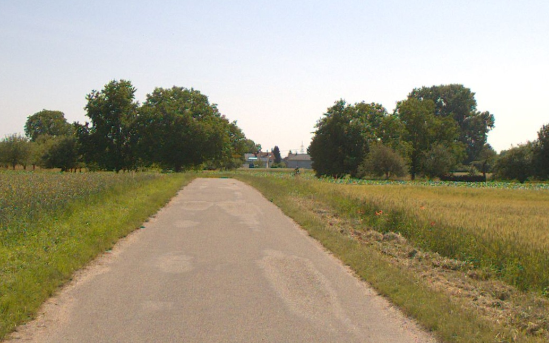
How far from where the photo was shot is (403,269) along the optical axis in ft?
38.7

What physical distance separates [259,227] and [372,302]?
991cm

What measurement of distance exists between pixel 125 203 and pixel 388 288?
15717mm

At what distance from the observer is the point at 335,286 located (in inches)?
429

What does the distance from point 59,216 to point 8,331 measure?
10.9 m

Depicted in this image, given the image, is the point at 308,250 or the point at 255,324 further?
the point at 308,250

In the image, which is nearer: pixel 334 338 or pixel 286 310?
pixel 334 338

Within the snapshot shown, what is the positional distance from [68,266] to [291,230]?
8.61 metres

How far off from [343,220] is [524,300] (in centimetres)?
1206

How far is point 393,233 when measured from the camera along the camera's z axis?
52.7 ft

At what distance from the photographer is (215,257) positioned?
13.4 m

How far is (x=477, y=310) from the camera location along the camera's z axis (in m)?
8.52

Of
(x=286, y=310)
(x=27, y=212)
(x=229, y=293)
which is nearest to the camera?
(x=286, y=310)

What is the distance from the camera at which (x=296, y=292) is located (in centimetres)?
1029

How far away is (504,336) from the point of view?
24.3 feet

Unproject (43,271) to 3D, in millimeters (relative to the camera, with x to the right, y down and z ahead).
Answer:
(-2814, 1161, 10302)

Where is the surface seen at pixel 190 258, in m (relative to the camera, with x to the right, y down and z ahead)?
(-1.30, 1.29, 13.25)

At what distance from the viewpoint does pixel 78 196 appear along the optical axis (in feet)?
72.8

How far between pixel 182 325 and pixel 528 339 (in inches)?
122

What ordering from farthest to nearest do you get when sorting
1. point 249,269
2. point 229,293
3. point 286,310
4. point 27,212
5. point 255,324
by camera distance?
point 27,212 → point 249,269 → point 229,293 → point 286,310 → point 255,324

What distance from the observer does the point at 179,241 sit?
52.4ft

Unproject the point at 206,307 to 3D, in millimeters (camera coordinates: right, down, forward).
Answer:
(-708, 1357, 8941)

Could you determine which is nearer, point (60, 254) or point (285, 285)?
point (285, 285)
